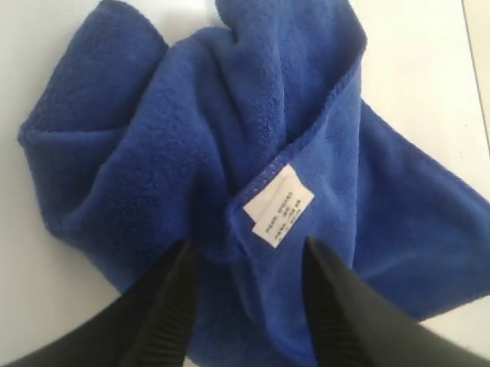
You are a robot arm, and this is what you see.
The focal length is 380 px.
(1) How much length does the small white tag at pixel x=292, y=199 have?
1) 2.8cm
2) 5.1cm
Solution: 1
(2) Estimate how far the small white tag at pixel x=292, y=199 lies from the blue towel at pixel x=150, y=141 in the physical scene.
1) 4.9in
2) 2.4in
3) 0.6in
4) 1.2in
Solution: 2
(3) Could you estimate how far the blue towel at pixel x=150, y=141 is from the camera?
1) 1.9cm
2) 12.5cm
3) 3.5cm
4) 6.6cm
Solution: 2
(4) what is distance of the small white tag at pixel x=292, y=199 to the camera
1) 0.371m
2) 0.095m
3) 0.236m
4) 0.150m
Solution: 4
